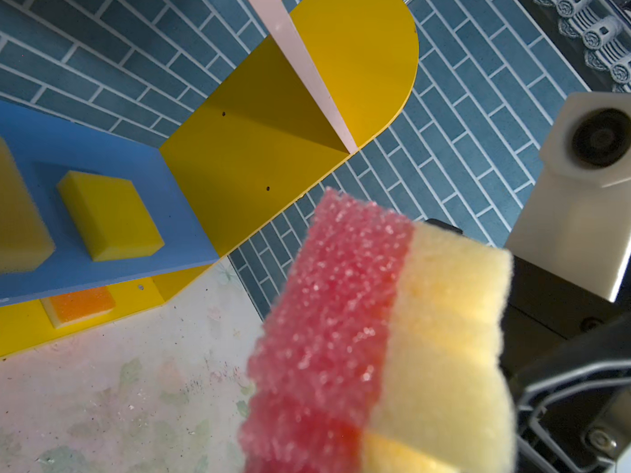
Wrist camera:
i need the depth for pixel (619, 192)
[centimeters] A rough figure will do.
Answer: 12
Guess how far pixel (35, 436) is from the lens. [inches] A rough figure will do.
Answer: 11
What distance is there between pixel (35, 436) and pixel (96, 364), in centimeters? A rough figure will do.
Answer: 9
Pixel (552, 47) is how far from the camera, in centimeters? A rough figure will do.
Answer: 63
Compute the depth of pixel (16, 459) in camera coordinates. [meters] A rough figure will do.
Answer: 0.27
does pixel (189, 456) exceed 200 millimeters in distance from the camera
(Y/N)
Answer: Y.
